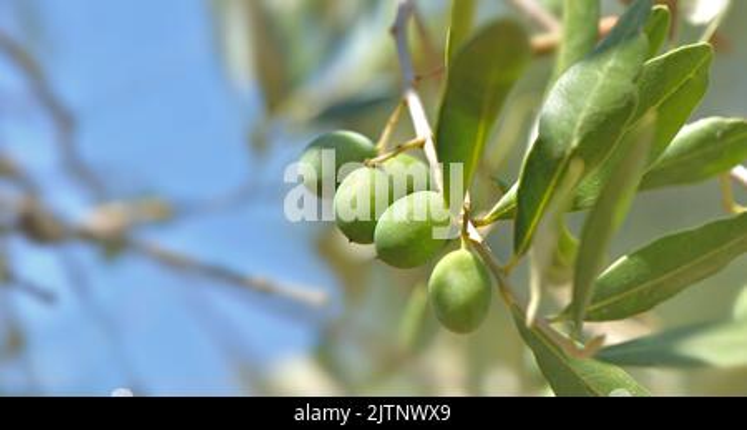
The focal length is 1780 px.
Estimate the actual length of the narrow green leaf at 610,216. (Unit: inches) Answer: About 1.9 inches.
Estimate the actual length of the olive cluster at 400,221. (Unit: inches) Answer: About 2.4 inches.
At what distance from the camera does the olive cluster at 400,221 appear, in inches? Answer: About 17.0 inches.
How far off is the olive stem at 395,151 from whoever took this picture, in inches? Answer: About 18.2 inches.
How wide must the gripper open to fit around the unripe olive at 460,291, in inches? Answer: About 0.6 inches.
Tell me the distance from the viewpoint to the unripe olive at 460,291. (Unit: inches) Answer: About 16.6 inches.
